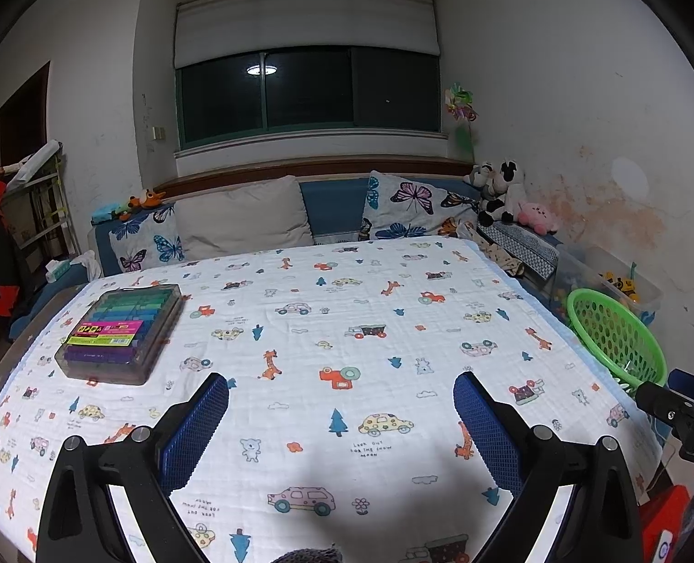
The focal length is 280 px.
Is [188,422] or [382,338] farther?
[382,338]

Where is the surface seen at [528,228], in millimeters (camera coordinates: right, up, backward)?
(883, 269, -1151)

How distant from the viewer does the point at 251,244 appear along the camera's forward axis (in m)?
1.15

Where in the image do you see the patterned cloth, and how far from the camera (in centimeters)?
(322, 342), 35.8 centimeters

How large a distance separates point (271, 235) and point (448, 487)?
1135 mm

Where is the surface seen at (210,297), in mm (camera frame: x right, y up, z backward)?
(-244, -27, -460)

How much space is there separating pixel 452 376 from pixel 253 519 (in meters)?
0.26

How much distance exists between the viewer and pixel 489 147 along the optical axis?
1.48 m

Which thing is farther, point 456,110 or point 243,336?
point 456,110

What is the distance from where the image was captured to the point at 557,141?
94.5cm

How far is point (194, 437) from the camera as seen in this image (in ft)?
0.23

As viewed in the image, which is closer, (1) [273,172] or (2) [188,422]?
(2) [188,422]

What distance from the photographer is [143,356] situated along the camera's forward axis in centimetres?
29.6

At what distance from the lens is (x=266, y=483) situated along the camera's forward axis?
0.19 meters

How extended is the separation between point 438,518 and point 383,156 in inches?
73.64

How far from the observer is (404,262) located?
56.8cm

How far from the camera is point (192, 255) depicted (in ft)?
3.63

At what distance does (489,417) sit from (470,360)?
270mm
